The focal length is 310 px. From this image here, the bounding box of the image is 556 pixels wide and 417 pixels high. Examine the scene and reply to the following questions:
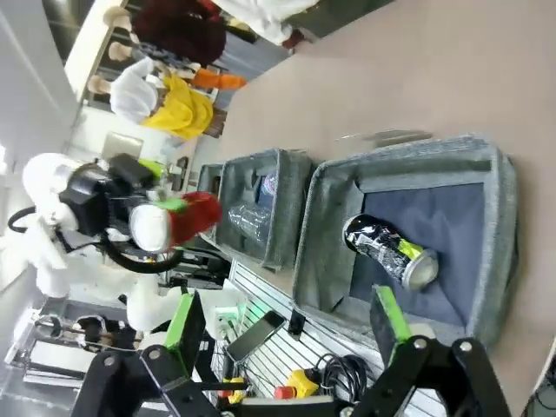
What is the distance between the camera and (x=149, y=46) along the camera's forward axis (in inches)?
71.46

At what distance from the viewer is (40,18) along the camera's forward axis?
1.98 m

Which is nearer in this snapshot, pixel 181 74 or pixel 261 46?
pixel 261 46

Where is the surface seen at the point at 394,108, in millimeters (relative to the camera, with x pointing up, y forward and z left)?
(170, 460, -184)

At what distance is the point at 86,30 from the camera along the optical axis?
3.69 m

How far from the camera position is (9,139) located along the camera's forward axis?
2.29 meters

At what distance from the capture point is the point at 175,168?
2.41m

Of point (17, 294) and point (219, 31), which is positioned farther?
point (17, 294)

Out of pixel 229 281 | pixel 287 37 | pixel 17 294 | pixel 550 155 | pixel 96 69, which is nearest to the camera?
pixel 550 155

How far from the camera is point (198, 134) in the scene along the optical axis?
2.48m

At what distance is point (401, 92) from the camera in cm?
45.0

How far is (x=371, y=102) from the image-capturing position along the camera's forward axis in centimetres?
51.1

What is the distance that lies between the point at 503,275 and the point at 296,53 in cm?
77.7

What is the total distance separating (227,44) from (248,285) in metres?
1.65

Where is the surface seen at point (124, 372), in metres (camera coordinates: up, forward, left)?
(-0.052, 0.088, 0.051)

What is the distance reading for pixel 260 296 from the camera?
1.01m

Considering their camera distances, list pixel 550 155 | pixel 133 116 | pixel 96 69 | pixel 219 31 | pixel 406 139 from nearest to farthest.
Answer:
pixel 550 155 < pixel 406 139 < pixel 219 31 < pixel 133 116 < pixel 96 69

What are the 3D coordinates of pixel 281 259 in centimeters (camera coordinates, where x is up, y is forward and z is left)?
(-7.9, 56.3, -0.5)

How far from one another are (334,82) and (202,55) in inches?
66.04

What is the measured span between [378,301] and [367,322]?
295 mm

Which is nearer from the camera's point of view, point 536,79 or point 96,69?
point 536,79

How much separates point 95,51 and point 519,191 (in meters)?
5.50

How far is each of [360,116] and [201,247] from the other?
231.8 centimetres
